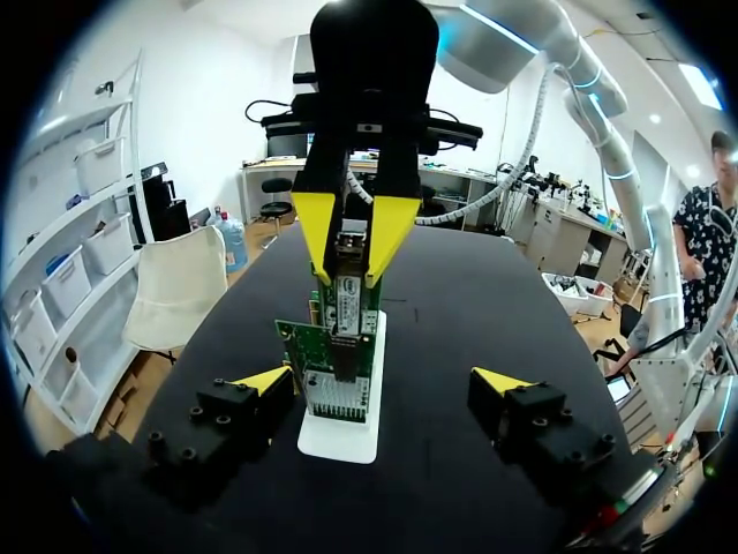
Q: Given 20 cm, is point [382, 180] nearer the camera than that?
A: Yep
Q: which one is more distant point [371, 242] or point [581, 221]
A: My answer is point [581, 221].
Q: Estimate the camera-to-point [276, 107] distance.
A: That's 244 cm.
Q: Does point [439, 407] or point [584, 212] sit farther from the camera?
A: Point [584, 212], by depth.
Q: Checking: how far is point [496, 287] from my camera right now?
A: It's about 47 cm away.
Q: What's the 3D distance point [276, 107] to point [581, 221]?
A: Close to 371 cm.
